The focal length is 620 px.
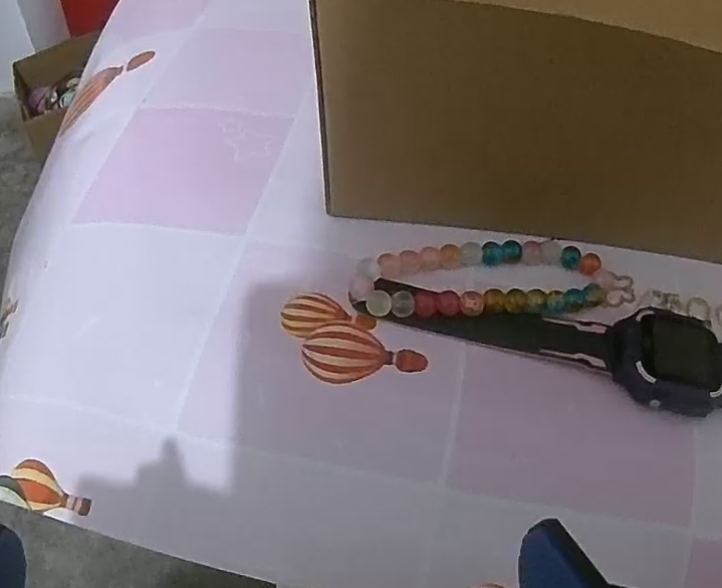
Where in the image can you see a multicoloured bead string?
(480, 283)

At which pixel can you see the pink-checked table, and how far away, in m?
(189, 364), 0.236 m

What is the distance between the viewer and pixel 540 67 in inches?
8.17

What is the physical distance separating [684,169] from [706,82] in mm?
45

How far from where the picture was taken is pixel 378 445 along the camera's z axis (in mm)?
217

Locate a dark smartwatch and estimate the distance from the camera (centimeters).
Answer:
[676,364], 22.2 centimeters

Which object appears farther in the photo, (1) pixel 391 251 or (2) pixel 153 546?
(1) pixel 391 251

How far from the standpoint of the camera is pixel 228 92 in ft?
1.152

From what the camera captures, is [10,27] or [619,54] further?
[10,27]

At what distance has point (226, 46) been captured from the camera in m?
0.389

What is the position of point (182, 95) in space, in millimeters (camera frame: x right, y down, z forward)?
(-105, -123, 353)

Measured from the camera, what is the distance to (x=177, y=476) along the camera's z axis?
20.9cm

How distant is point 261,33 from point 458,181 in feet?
0.721

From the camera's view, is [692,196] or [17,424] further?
[692,196]

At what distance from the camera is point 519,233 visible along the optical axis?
0.281 metres

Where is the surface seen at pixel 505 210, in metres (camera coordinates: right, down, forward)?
(0.065, -0.038, 0.269)

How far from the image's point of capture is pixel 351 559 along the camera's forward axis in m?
0.194

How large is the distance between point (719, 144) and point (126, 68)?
1.175 feet

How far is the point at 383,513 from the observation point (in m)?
0.202

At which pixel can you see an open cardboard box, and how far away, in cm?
(600, 143), 23.1 cm

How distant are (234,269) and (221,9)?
0.267m
